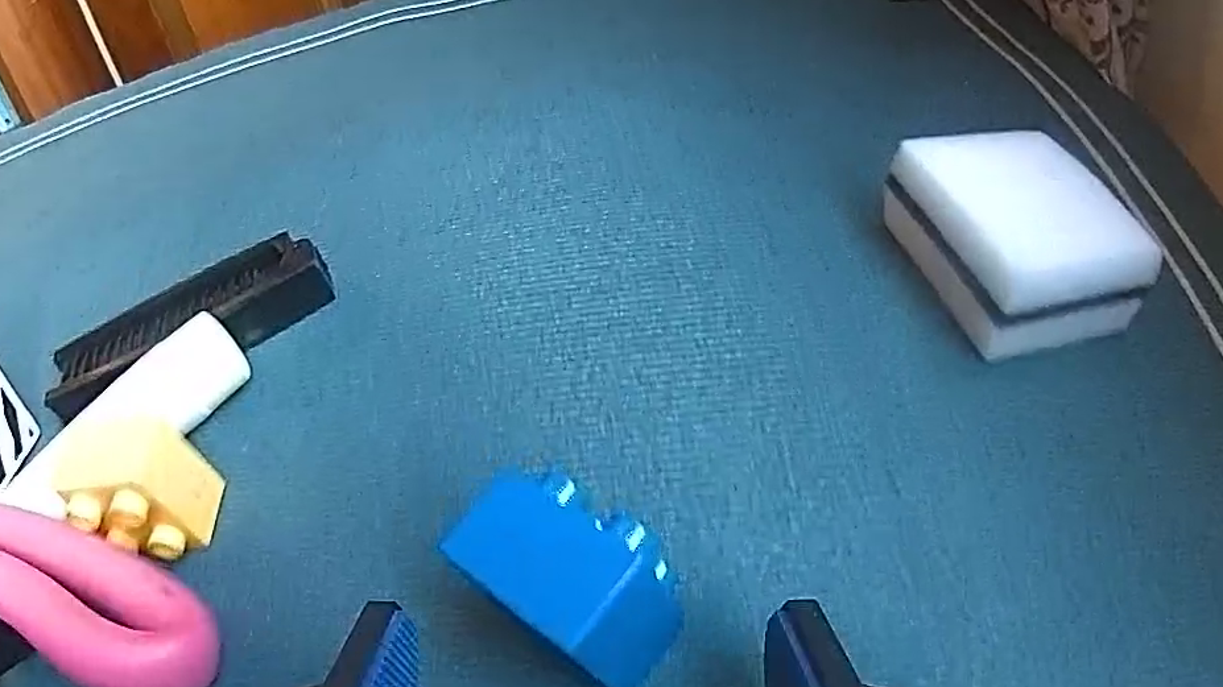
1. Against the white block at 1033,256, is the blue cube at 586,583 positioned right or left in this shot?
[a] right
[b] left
[b] left
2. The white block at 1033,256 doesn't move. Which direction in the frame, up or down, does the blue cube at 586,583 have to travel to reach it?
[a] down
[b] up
[b] up
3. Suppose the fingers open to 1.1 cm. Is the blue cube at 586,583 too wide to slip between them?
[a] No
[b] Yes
[b] Yes
